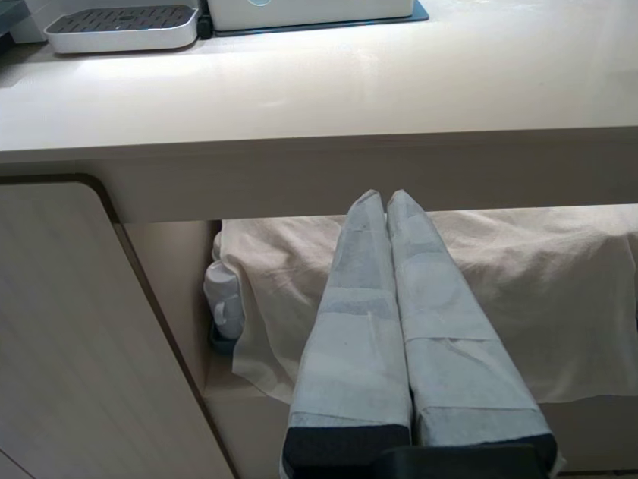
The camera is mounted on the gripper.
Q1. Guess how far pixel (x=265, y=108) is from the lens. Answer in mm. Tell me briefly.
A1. Maybe 511 mm.

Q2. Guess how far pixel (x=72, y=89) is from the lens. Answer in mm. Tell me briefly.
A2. Maybe 577 mm.

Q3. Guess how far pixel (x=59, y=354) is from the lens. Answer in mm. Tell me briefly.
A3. Maybe 715 mm.

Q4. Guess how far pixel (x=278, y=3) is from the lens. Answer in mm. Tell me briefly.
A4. Maybe 650 mm.

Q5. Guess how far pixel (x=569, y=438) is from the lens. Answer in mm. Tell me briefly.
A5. Maybe 914 mm.

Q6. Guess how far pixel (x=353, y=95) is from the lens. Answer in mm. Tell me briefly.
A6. Maybe 522 mm.

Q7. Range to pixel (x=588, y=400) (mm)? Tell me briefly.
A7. Estimated at 815 mm.

